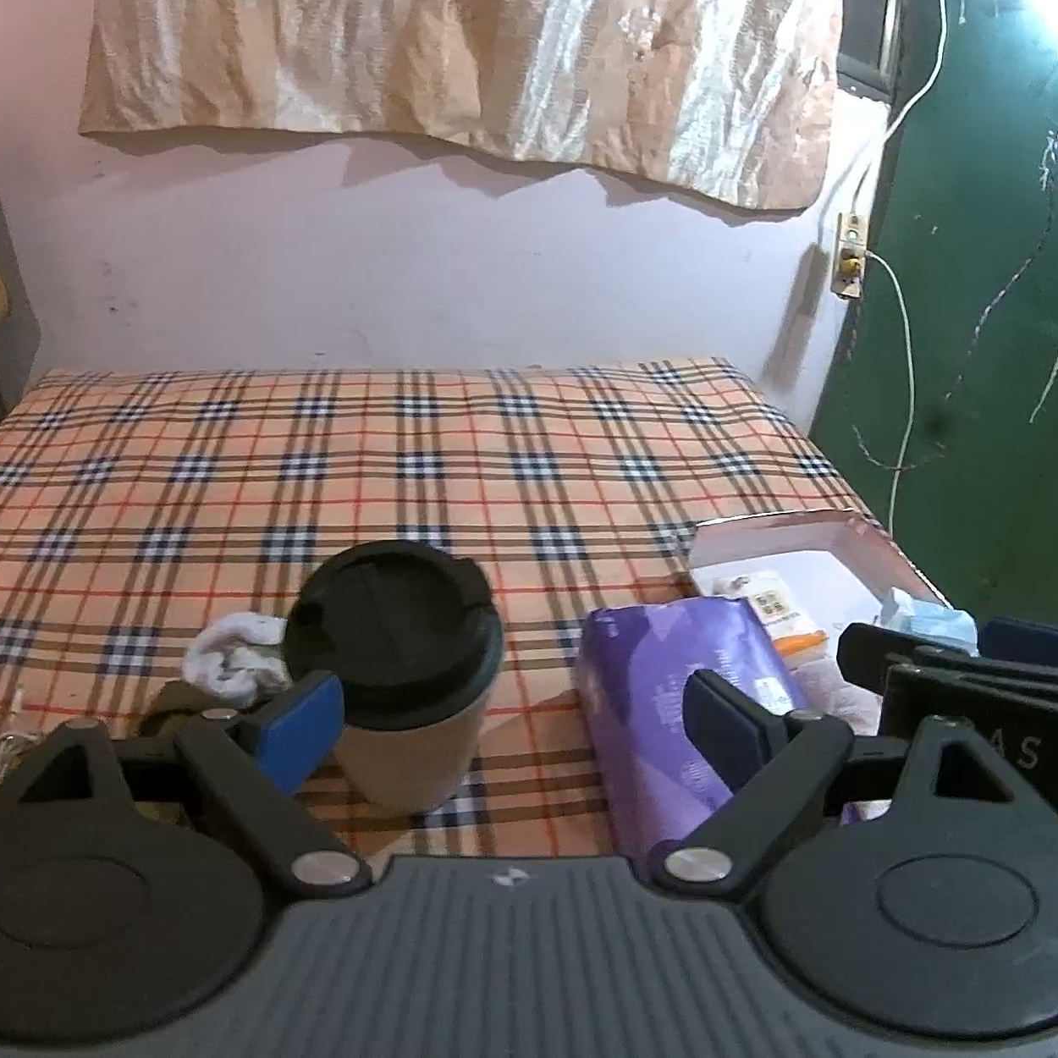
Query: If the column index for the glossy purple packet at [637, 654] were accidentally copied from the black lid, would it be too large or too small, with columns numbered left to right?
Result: too small
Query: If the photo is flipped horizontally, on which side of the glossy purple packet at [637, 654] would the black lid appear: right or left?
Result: right
